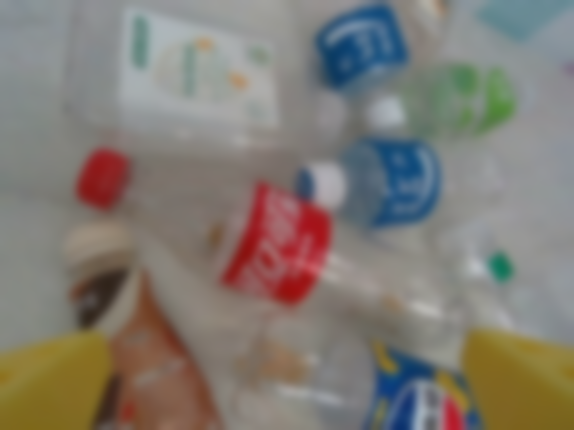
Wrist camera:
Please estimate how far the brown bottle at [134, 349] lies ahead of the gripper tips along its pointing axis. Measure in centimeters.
4.4cm
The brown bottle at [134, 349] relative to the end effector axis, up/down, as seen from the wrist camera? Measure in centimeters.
4.8cm down
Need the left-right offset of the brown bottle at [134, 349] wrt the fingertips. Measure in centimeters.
6.5cm to the left
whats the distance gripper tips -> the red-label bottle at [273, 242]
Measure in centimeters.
8.6cm
